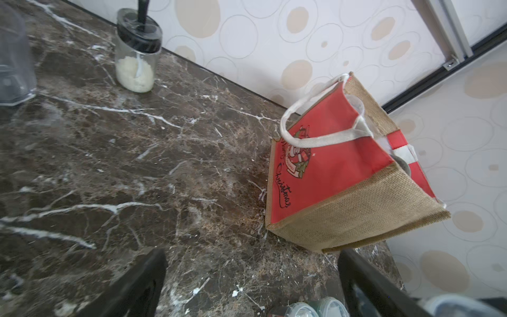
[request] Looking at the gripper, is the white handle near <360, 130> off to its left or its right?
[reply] right
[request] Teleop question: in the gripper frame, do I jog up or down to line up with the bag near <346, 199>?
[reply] down
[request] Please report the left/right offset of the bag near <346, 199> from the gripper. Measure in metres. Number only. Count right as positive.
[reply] 0.140
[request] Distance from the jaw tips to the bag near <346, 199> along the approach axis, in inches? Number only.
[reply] 5.8
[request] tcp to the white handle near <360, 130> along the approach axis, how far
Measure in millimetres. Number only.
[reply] 172
